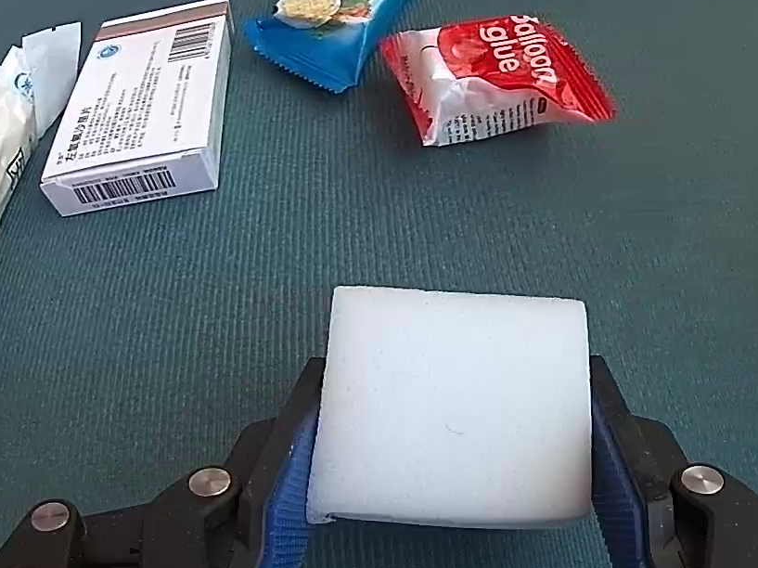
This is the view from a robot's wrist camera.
Width of the sponge please. Reply in plain English.
Somewhere near 49 millimetres.
Along the viewing direction, how far away is the sponge? Reply in plain English.
About 98 millimetres.
